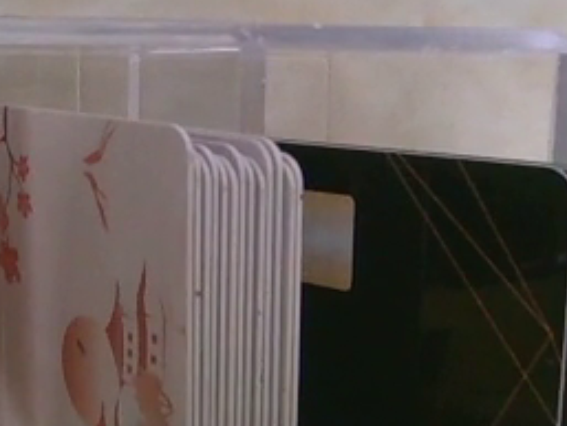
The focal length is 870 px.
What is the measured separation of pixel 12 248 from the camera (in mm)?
114

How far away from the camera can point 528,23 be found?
0.160 meters

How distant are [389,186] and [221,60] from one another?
0.197 feet

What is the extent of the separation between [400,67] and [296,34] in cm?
2.0

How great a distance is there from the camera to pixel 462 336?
91 millimetres

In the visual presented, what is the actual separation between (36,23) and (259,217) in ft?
0.240

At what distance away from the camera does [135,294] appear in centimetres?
8.9

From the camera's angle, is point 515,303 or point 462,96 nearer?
point 515,303

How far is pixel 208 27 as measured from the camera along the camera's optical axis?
5.69 inches

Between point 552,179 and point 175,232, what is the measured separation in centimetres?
3.6

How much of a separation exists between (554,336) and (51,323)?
0.058m

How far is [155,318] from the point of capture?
8.7cm

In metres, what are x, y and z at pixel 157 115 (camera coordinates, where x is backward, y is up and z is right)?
(-0.145, 0.016, -0.021)

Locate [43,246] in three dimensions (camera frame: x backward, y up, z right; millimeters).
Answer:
(-106, -4, -30)

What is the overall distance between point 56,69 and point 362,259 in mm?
68

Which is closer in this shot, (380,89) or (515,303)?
(515,303)

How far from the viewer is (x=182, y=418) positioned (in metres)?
0.084

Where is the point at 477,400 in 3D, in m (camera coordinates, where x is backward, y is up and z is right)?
(-0.090, -0.019, 0.020)

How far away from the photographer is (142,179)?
0.286 ft

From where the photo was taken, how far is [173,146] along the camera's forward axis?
0.270 ft
